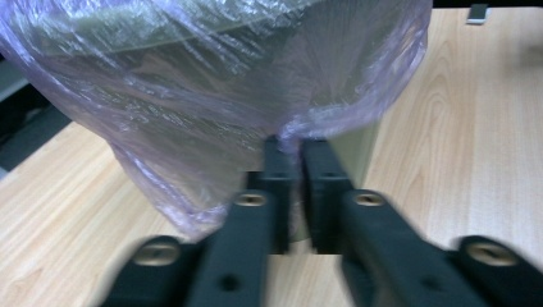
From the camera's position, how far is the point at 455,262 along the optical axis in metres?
0.06

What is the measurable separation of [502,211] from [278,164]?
217 mm

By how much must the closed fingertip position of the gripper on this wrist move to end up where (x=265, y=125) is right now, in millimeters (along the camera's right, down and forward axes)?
(-12, -19, 0)

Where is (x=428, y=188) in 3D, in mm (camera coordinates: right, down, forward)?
(135, 30, 237)

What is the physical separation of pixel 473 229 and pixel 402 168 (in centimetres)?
7.2

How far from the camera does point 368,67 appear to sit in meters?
0.11

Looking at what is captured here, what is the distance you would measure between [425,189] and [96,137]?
406mm

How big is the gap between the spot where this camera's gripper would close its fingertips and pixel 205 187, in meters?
0.07

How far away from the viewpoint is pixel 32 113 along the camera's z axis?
178.5 centimetres

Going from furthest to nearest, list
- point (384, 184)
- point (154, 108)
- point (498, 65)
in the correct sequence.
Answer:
point (498, 65)
point (384, 184)
point (154, 108)

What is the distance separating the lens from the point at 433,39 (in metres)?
0.38

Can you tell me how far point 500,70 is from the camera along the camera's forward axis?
0.32 m

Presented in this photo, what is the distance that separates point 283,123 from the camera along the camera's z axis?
113mm

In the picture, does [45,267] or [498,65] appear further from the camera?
[498,65]

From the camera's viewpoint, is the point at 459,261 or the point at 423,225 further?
the point at 423,225

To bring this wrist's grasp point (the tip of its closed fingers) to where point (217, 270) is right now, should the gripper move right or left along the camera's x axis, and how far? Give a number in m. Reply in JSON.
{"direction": "left", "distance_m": 0.020}

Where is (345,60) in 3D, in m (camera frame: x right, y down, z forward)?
(0.027, -0.035, 0.103)

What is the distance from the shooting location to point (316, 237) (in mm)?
84

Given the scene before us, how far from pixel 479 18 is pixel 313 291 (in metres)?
0.43

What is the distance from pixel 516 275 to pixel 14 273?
0.37 metres

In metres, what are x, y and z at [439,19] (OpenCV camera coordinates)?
(0.250, -0.199, 0.409)

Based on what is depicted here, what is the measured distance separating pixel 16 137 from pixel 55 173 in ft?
5.97

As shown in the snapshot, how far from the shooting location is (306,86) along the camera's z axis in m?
0.10

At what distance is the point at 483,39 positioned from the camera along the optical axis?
36.0 cm

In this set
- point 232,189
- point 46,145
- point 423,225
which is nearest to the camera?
point 232,189

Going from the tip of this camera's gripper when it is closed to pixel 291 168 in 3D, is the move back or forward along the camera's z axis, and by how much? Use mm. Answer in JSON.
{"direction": "back", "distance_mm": 23}

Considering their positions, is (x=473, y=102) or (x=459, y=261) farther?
(x=473, y=102)
